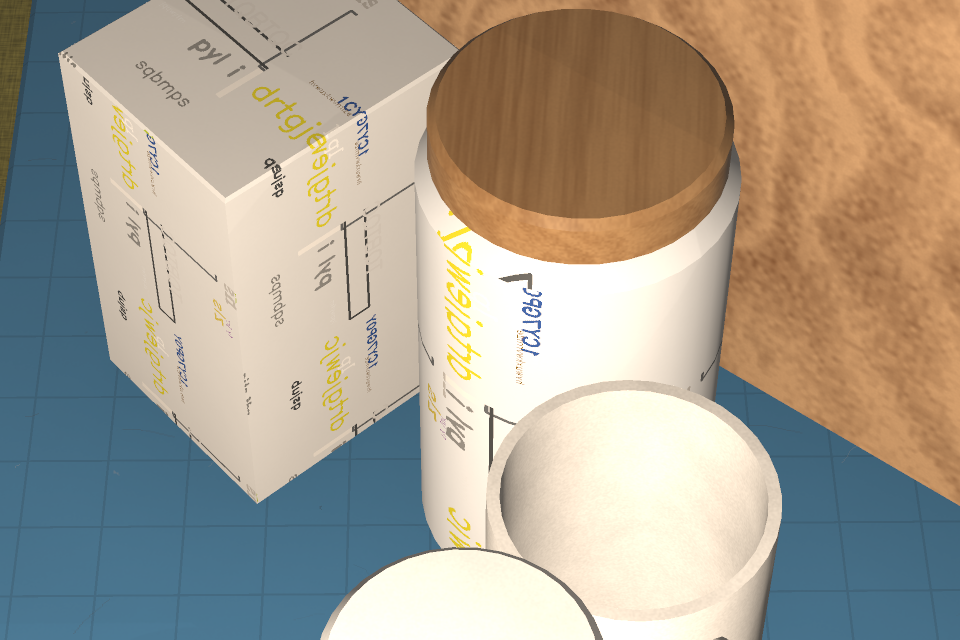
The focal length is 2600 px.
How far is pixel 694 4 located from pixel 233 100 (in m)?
0.115

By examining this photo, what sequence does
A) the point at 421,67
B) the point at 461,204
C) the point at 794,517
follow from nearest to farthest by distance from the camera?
1. the point at 461,204
2. the point at 421,67
3. the point at 794,517

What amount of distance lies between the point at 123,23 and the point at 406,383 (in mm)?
135

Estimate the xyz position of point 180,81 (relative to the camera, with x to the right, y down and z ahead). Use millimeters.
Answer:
(-73, -58, 631)

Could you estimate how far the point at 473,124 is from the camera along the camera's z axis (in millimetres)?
581

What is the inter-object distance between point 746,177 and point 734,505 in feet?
0.336

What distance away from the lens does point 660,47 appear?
59.7cm

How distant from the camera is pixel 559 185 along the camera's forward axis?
57.0cm

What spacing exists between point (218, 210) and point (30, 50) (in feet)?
0.724

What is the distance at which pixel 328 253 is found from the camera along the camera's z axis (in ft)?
2.131

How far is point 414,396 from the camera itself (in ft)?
2.374

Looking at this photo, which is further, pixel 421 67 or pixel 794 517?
pixel 794 517

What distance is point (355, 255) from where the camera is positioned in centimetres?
65.9

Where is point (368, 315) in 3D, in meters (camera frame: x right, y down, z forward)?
(-0.029, -0.001, 0.680)

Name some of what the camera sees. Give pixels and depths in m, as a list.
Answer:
- jar (564, 233): 0.565 m

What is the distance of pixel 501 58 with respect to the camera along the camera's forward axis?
59.4 centimetres

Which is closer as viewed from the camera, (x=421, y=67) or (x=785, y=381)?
(x=421, y=67)

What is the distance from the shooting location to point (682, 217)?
57.2 cm
